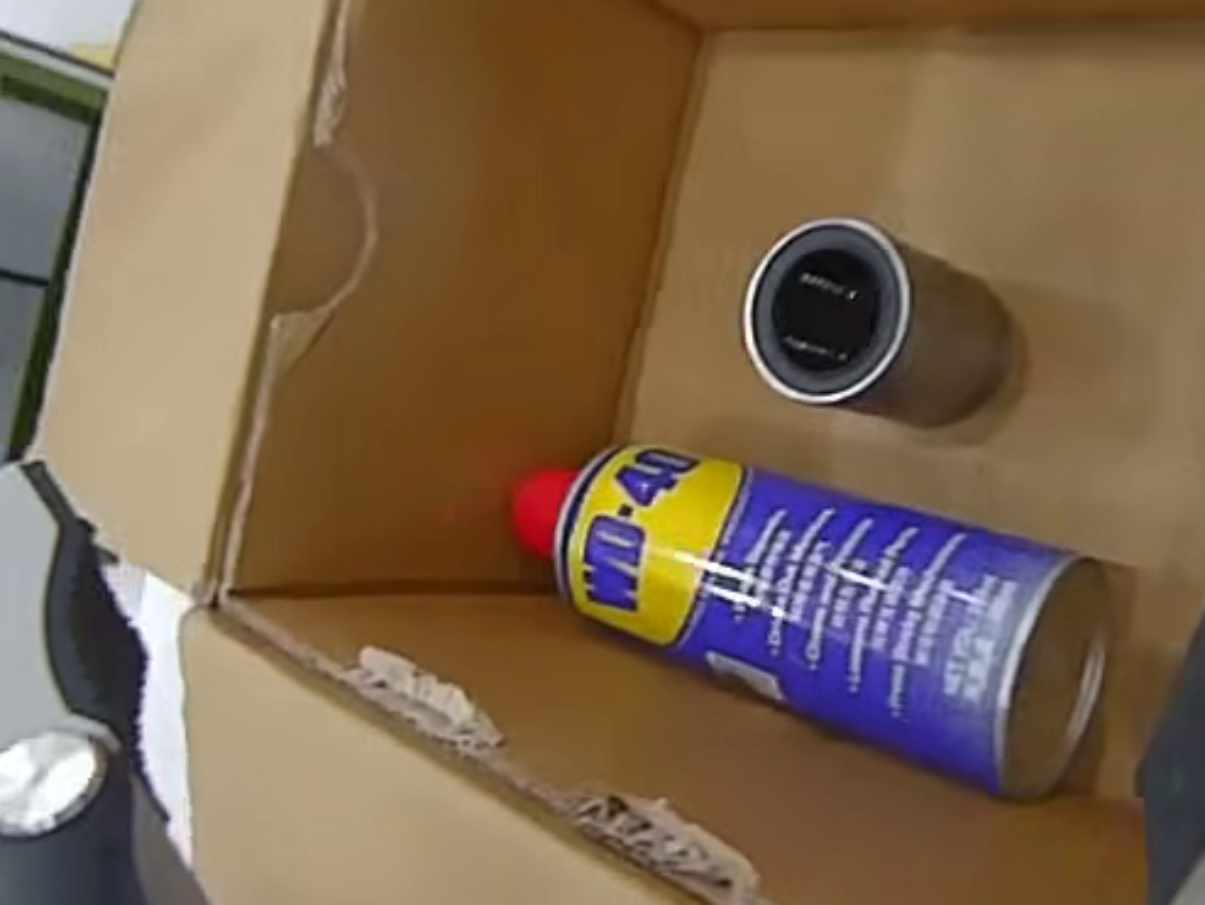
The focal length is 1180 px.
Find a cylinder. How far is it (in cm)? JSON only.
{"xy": [876, 326], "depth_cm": 31.4}
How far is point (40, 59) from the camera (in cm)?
152.0
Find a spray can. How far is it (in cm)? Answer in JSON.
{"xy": [827, 615], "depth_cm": 30.9}
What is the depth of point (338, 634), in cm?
32.1
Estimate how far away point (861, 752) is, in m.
0.313
